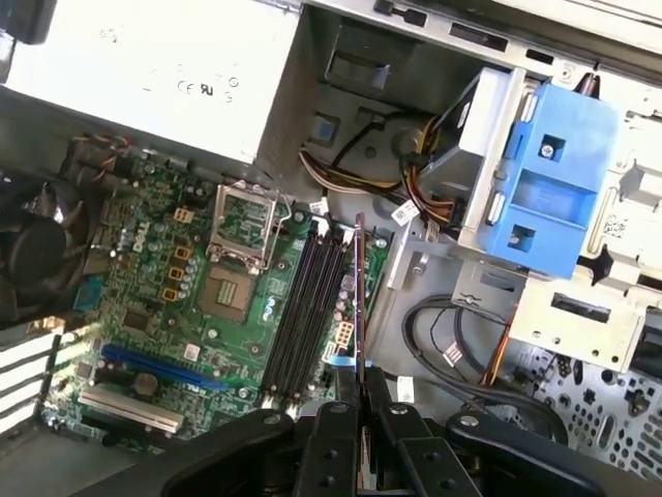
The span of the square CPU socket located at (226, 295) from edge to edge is 41 mm.
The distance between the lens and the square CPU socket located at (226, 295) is 345 mm.
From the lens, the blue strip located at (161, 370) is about 341 mm away.
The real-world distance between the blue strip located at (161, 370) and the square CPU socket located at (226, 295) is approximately 82 mm.
